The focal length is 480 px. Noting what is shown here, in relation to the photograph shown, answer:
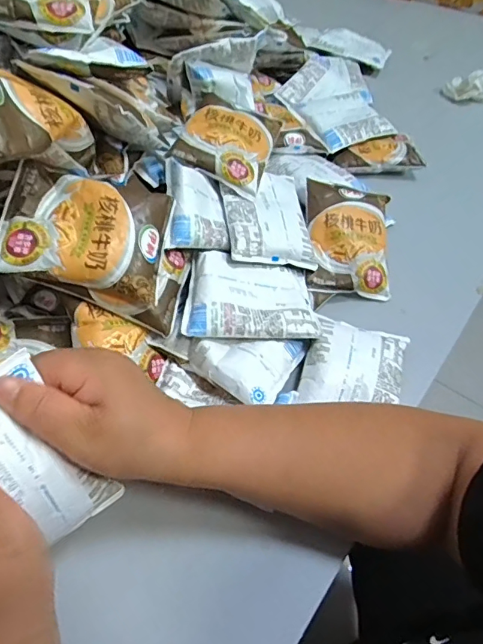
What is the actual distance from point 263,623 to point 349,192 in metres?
0.404

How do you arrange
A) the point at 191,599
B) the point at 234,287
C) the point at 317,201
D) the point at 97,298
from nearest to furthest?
1. the point at 191,599
2. the point at 97,298
3. the point at 234,287
4. the point at 317,201

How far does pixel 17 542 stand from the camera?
260 millimetres

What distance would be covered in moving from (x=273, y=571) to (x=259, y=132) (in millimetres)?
414

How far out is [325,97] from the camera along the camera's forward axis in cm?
66.4

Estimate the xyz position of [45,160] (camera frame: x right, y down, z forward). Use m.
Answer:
(-0.160, -0.132, 0.387)

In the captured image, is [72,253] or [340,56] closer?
[72,253]

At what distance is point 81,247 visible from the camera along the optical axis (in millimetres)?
377

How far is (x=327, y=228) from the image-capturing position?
501 millimetres

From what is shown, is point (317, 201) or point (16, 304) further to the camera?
point (317, 201)

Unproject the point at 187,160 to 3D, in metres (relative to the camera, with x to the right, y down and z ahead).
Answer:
(-0.053, -0.159, 0.464)

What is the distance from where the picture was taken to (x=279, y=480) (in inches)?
12.85

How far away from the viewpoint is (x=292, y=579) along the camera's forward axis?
360 mm

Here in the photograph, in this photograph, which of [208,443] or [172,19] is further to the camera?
[172,19]

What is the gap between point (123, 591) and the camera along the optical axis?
1.160 ft

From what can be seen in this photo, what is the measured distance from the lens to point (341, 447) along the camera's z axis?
0.334m

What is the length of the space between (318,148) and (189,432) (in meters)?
0.415

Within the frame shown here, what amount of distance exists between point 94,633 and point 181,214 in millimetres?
328

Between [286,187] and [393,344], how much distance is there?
20.2cm

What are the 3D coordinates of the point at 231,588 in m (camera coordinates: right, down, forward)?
(-0.007, 0.196, 0.363)

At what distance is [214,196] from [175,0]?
23.0 cm

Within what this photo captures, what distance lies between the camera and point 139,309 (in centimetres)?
40.6

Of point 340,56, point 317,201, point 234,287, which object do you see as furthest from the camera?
point 340,56
